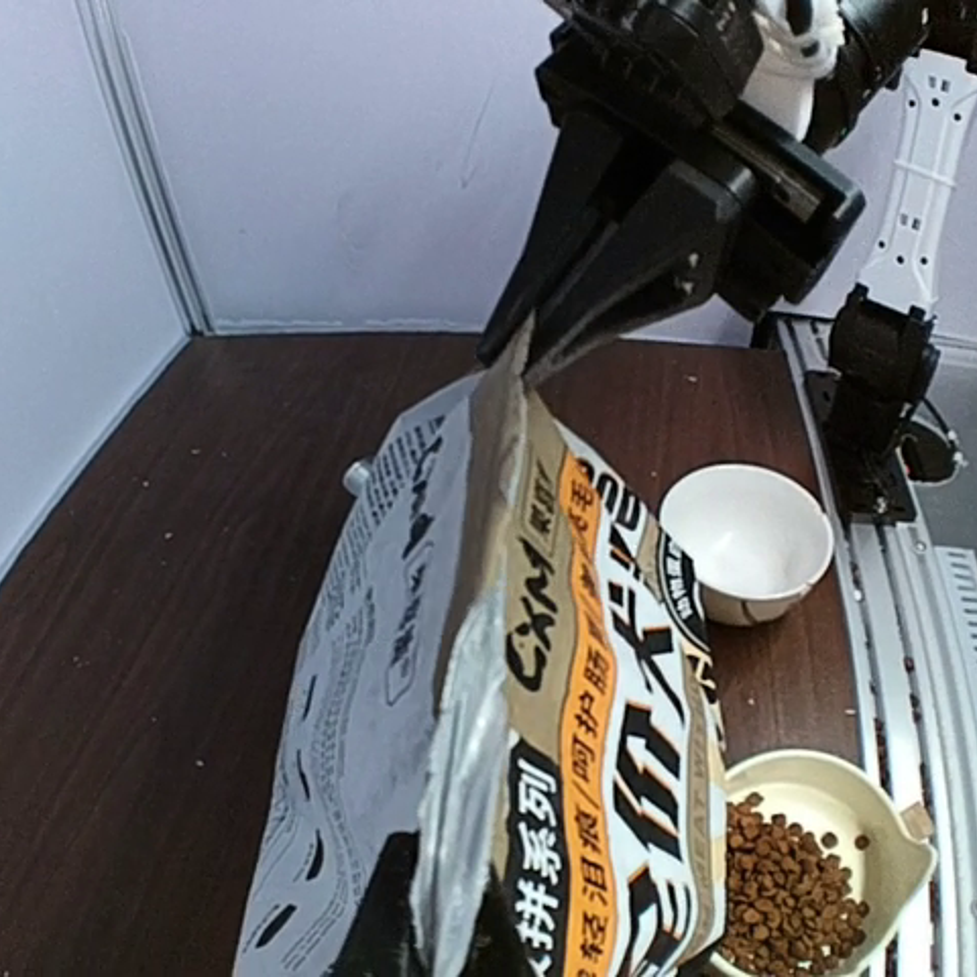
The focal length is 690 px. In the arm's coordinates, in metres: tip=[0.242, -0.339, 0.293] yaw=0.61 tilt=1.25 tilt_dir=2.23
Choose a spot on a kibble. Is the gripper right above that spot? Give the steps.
Kibble: pixel (796, 916)
Spot straight below the gripper: (433, 864)
Offset right in the image ≈ 0.140 m
Offset up in the image ≈ 0.024 m (measured in the arm's xy plane; from this camera angle, the point appears below the landing spot)
Image right, in the arm's axes = (cos(yaw), sin(yaw)) = (cos(0.61), sin(0.61)) = (0.820, 0.573)
Image up, in the arm's axes = (-sin(yaw), cos(yaw)) = (-0.573, 0.820)
Move = offset right × image right + offset up × image up = 0.140 × (0.820, 0.573) + 0.024 × (-0.573, 0.820) = (0.101, 0.100) m
New position = tip + move = (0.242, -0.339) + (0.101, 0.100) = (0.343, -0.239) m
Length of the move = √(0.101² + 0.100²) = 0.142 m
Lined up (within 0.02 m)? 0.142 ≥ 0.02, so no
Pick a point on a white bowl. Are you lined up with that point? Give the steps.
White bowl: pixel (756, 534)
Spot straight below the gripper: (433, 864)
Offset right in the image ≈ 0.192 m
Offset up in the image ≈ 0.285 m
Image right, in the arm's axes = (cos(yaw), sin(yaw)) = (cos(0.61), sin(0.61)) = (0.820, 0.573)
Image up, in the arm's axes = (-sin(yaw), cos(yaw)) = (-0.573, 0.820)
Move = offset right × image right + offset up × image up = 0.192 × (0.820, 0.573) + 0.285 × (-0.573, 0.820) = (-0.006, 0.344) m
New position = tip + move = (0.242, -0.339) + (-0.006, 0.344) = (0.236, 0.005) m
Length of the move = √((-0.006)² + 0.344²) = 0.344 m
Lined up (within 0.02 m)? 0.344 ≥ 0.02, so no
